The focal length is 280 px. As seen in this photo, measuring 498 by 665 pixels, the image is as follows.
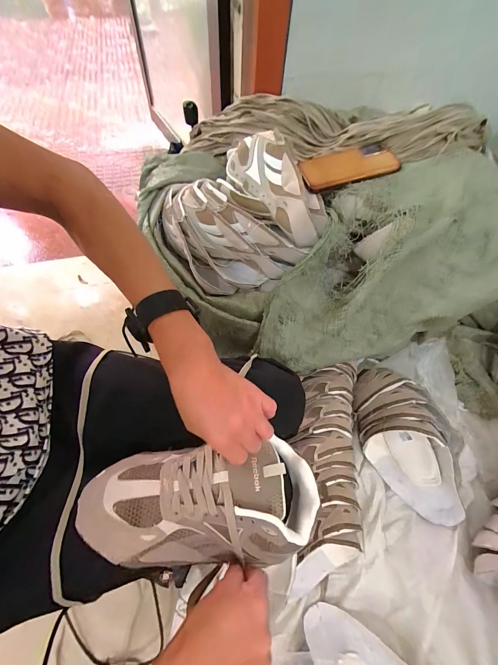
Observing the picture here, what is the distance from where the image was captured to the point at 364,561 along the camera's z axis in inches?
20.74

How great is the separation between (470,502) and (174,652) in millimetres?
688

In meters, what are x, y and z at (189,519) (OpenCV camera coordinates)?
(-0.060, 0.189, 0.270)

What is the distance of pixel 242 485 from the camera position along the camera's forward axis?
28.2 centimetres

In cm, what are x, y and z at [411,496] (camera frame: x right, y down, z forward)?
(36.8, 37.2, 61.1)

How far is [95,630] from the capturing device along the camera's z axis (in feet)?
1.605

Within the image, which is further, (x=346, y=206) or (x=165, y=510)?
(x=346, y=206)

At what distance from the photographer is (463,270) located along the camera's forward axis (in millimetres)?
451

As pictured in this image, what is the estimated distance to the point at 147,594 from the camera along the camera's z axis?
19.00 inches

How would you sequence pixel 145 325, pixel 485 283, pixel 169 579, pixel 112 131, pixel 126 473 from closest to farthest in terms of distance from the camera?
1. pixel 145 325
2. pixel 126 473
3. pixel 485 283
4. pixel 169 579
5. pixel 112 131

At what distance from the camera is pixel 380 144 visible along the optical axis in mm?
507

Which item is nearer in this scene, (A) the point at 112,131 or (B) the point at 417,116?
(B) the point at 417,116

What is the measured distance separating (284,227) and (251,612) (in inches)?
20.57

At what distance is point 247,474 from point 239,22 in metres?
1.069

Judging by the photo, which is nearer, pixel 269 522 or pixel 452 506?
pixel 269 522

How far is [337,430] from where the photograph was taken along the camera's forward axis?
551mm

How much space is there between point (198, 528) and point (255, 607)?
0.082 meters

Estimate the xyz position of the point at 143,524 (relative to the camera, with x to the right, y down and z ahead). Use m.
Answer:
(-0.103, 0.189, 0.262)

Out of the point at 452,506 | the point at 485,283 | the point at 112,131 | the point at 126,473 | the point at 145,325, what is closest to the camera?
the point at 145,325

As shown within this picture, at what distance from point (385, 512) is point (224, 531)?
0.512m

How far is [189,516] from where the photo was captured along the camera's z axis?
270mm

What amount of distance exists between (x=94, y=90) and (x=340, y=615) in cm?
282.9

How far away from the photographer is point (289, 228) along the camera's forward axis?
50.9cm
